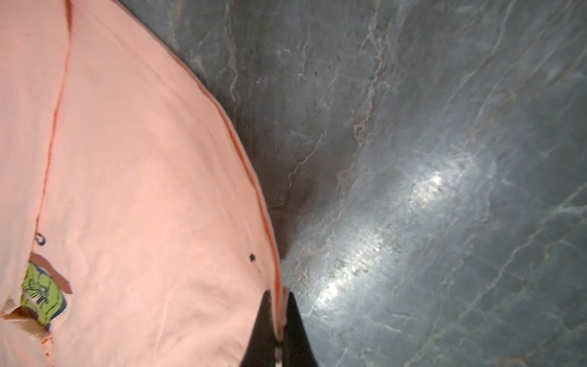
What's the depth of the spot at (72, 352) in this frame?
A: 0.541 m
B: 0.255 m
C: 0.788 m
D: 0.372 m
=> B
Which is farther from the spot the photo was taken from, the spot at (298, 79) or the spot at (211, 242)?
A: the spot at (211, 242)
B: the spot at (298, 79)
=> A
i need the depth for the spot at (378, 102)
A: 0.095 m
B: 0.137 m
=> A
